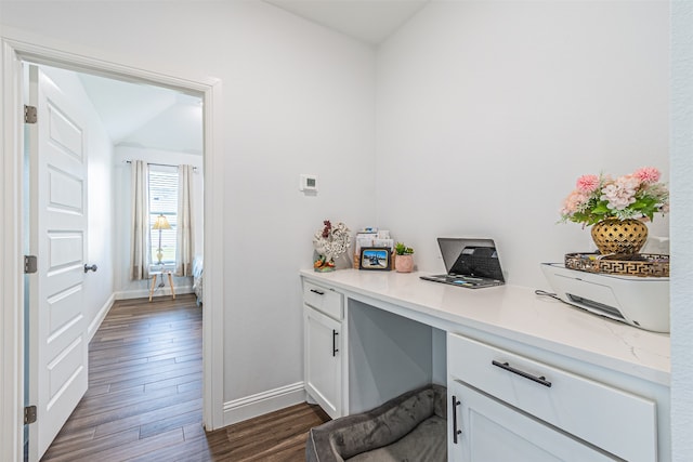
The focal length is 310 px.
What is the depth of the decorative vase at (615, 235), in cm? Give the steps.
Edges: (590, 234), (648, 234)
Real size ≈ 18.2 cm
Size in pixels = 648 − 590 = 58 px
Depth = focal length × real size ÷ size in pixels = 310 × 18.2 ÷ 58 = 97.3 cm
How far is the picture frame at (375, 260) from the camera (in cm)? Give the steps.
Edges: (359, 258), (391, 258)
Real size ≈ 23.0 cm
Size in pixels = 391 − 359 = 32 px
Depth = focal length × real size ÷ size in pixels = 310 × 23.0 ÷ 32 = 222.8 cm
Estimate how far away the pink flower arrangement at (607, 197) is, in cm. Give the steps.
Edges: (563, 202), (669, 192)
Real size ≈ 32.4 cm
Size in pixels = √((669 − 563)² + (202 − 192)²) = 106 px
Depth = focal length × real size ÷ size in pixels = 310 × 32.4 ÷ 106 = 94.8 cm
